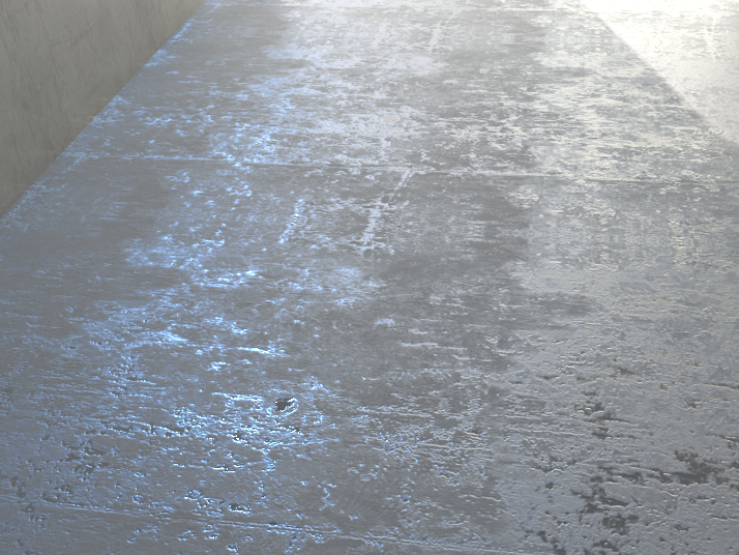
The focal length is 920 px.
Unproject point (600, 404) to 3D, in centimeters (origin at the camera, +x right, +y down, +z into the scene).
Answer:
(56, 31, 221)

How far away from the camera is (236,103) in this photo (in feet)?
12.2

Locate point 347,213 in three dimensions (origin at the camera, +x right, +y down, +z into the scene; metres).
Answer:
(-0.07, -0.21, 2.98)

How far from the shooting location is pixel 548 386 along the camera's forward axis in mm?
2271

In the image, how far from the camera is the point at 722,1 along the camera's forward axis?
14.3 ft

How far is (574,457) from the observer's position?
2.08 metres

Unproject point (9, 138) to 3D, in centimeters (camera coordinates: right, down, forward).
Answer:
(-120, -46, 310)

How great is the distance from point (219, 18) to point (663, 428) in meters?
3.19

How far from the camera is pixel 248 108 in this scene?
366 cm

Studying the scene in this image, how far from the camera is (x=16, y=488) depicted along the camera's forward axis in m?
2.11

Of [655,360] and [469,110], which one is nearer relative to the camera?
[655,360]

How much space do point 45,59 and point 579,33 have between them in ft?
7.44

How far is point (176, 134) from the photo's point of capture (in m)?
3.51

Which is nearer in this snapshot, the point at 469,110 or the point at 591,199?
the point at 591,199

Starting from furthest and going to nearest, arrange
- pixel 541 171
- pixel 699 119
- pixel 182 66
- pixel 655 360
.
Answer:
1. pixel 182 66
2. pixel 699 119
3. pixel 541 171
4. pixel 655 360

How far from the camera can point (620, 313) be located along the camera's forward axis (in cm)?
249

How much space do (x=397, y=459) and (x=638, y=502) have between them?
54 centimetres

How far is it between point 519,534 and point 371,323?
0.79 metres

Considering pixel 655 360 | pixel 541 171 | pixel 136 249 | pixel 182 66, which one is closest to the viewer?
pixel 655 360

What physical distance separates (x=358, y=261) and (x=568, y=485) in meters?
1.02

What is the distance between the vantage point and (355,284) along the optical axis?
267 centimetres

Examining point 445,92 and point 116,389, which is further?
point 445,92

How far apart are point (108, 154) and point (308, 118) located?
758 millimetres
